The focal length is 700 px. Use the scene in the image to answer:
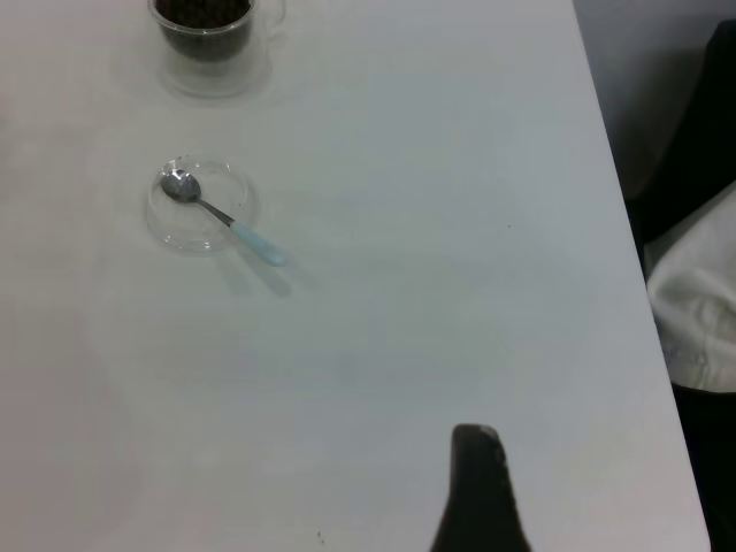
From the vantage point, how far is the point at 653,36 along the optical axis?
0.88 m

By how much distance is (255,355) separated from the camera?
0.50 meters

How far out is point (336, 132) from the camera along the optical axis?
608mm

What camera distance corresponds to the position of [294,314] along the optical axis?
0.52 meters

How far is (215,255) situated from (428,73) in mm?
272

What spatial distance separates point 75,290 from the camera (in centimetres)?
51.4

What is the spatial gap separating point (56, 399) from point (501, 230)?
35.3 cm

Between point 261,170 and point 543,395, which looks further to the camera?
point 261,170

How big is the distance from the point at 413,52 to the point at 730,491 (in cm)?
50.7

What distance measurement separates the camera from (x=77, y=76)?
2.039 feet

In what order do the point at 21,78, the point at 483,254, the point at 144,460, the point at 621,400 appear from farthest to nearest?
the point at 21,78 > the point at 483,254 > the point at 621,400 > the point at 144,460

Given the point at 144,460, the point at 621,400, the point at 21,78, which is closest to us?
the point at 144,460

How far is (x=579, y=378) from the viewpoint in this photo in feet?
1.66

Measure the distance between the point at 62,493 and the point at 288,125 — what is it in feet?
1.11

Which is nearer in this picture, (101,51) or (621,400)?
(621,400)

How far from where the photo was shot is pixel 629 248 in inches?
22.30

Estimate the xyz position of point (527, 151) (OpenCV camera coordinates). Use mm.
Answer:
(144, -114, 612)

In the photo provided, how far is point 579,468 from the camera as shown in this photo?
47.3 cm

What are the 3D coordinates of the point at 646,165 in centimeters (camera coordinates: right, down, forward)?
(43.2, -17.8, 107.0)

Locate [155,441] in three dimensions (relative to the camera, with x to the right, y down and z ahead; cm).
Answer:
(-13.5, 10.5, 46.3)

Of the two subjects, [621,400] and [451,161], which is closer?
[621,400]

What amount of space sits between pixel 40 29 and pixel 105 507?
449 mm
